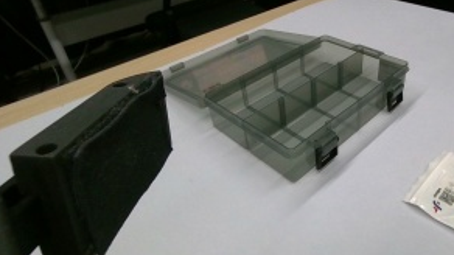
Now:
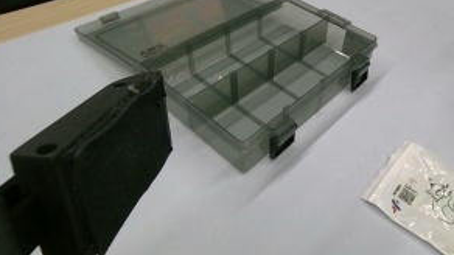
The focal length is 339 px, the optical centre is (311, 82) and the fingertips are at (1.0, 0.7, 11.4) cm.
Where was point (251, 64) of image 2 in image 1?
[295, 93]
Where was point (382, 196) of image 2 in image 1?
[423, 198]
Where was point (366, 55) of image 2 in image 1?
[398, 77]
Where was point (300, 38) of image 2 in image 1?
[338, 69]
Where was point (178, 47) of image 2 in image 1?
[232, 82]
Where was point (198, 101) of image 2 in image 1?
[253, 122]
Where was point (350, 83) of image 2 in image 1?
[386, 104]
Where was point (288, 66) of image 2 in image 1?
[329, 95]
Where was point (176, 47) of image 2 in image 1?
[231, 82]
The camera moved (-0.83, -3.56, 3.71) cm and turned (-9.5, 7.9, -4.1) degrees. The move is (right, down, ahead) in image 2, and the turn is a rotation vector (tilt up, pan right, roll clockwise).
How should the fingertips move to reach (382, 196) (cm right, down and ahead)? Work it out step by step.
Same point in image 1: (423, 198)
Lens distortion: small
Without the rotation = (423, 198) rotated by (9.5, -7.9, 4.1) degrees = (364, 141)
Parallax in y = 141 - 196 = -55 px
Pixels from centre = 141 - 82 = 59 px
Depth = (focal length · move down - pixels from centre · move ahead) / parallax = (339 · (-3.56) - 59 · 3.71) / (-55) = (-1206.84 - 218.89) / (-55) = -1425.73 / (-55) = 25.9 cm
Right of the camera = (x - centre x) · depth / focal length = (382 - 311) · 25.9 / 339 = 5.4 cm
Down from the camera = (y - centre y) · depth / focal length = (196 - 82) · 25.9 / 339 = 8.7 cm
Offset = (right, down, depth) - fingertips = (5.4, 8.7, 25.9) - (1.0, 0.7, 11.4) = (4.4, 8.0, 14.5) cm
Between the fingers? no
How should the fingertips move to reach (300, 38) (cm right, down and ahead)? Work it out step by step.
Same point in image 1: (338, 69)
Lens distortion: small
Without the rotation = (338, 69) rotated by (9.5, -7.9, 4.1) degrees = (294, 12)
Parallax in y = 12 - 38 = -26 px
Pixels from centre = 12 - 82 = -70 px
Depth = (focal length · move down - pixels from centre · move ahead) / parallax = (339 · (-3.56) - (-70) · 3.71) / (-26) = (-1206.84 - (-259.7)) / (-26) = -947.14 / (-26) = 36.4 cm
Right of the camera = (x - centre x) · depth / focal length = (300 - 311) · 36.4 / 339 = -1.2 cm
Down from the camera = (y - centre y) · depth / focal length = (38 - 82) · 36.4 / 339 = -4.7 cm
Offset = (right, down, depth) - fingertips = (-1.2, -4.7, 36.4) - (1.0, 0.7, 11.4) = (-2.2, -5.4, 25.0) cm
Between the fingers? no
